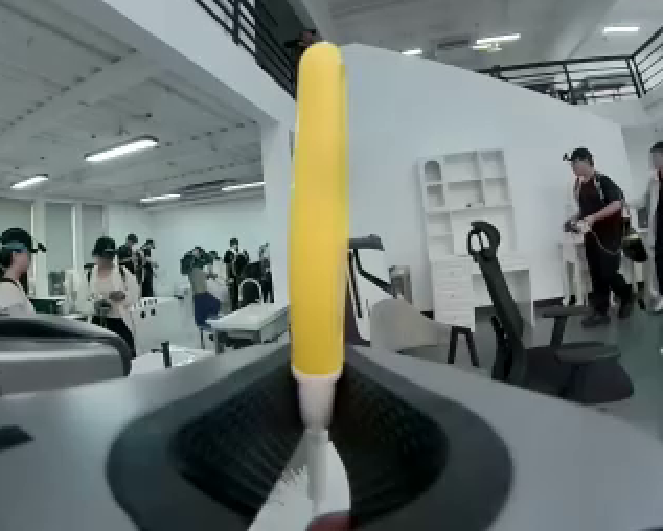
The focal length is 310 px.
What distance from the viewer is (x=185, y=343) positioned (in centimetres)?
456.9

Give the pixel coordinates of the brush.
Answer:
(318, 214)

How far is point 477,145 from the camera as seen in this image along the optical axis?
3131 mm

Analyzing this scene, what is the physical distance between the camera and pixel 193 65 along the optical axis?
174.9 centimetres

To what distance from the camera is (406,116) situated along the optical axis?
3.297 metres

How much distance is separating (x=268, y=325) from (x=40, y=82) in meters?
2.890

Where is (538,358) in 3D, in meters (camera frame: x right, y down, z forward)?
(0.969, 0.477, 1.375)

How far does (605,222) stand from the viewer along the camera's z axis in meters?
2.436

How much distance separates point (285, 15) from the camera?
12.954ft

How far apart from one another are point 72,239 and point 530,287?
789.2cm

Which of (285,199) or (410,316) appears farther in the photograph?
(285,199)

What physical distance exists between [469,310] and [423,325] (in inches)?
63.48

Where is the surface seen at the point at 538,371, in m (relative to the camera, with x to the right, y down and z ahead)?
(0.898, 0.499, 1.273)

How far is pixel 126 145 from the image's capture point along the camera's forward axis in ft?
9.180

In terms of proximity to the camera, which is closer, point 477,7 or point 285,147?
point 285,147

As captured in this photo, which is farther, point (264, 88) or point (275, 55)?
point (275, 55)

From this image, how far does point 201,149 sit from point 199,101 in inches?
46.87

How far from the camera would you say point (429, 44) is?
6.261m
